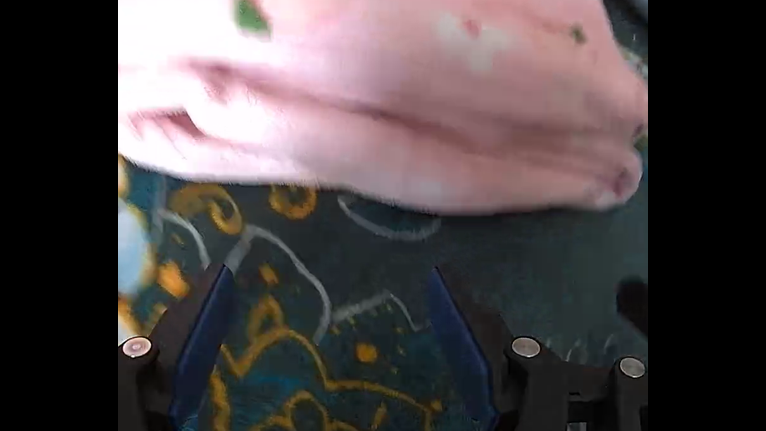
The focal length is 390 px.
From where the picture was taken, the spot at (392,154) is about 0.121 metres away.
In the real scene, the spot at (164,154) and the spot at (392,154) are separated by 0.074 metres, point to point.
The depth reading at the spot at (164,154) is 0.111 metres.
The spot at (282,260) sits 0.115 metres from the camera.
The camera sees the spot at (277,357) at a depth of 0.099 metres.
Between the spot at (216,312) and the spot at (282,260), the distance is 0.032 metres.
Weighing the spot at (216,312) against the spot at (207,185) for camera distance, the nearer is the spot at (216,312).
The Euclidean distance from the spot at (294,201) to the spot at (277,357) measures 0.053 metres.
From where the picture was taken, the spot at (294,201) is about 0.128 metres away.
